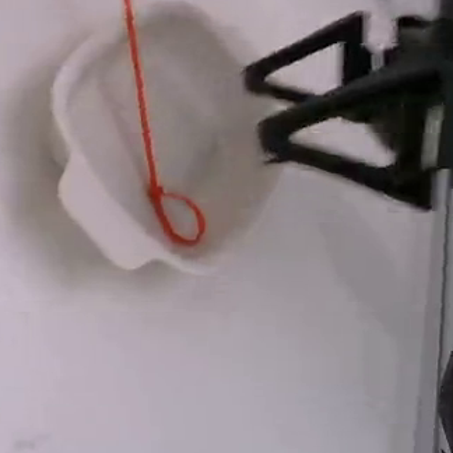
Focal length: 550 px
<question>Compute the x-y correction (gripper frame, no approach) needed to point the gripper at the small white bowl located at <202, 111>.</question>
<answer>Move 1.9 centimeters right and 6.1 centimeters down.</answer>
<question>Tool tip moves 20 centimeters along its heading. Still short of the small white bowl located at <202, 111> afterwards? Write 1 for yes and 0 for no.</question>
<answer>1</answer>
